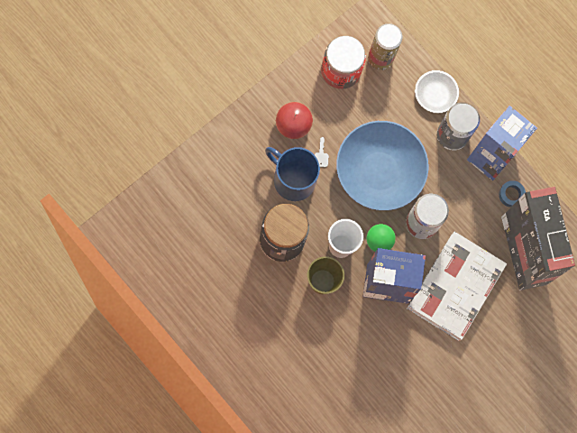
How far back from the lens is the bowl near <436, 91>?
2.78 m.
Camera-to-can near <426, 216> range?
2.60 m.
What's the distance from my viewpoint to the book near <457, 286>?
2.67 m.
